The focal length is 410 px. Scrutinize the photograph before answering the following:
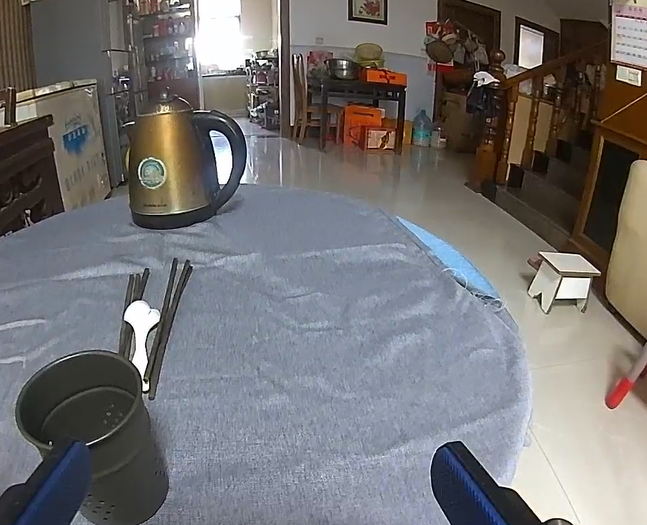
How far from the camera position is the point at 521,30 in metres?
4.571

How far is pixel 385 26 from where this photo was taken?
4.337 metres

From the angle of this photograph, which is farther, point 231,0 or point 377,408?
point 231,0

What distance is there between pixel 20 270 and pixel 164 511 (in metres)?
0.488

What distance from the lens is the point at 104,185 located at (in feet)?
8.308

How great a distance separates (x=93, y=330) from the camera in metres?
0.400

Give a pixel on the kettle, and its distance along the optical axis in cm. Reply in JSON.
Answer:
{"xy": [171, 172], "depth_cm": 62.4}

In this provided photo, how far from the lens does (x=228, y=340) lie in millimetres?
408

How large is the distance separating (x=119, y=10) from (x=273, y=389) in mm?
3488

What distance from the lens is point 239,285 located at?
0.507 m

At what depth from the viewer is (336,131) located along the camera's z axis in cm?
441.2

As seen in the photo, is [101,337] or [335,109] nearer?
[101,337]

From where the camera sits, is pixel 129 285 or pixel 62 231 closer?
pixel 129 285

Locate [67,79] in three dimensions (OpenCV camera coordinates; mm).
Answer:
(-1795, -1448, 2384)

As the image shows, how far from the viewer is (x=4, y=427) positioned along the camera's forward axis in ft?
0.860

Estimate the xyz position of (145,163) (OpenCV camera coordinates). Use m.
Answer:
(-0.284, -0.171, 0.615)

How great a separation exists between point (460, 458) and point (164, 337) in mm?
371

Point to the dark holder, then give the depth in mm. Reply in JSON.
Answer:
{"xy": [92, 424], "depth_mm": 237}

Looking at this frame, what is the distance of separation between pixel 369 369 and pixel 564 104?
3629 mm
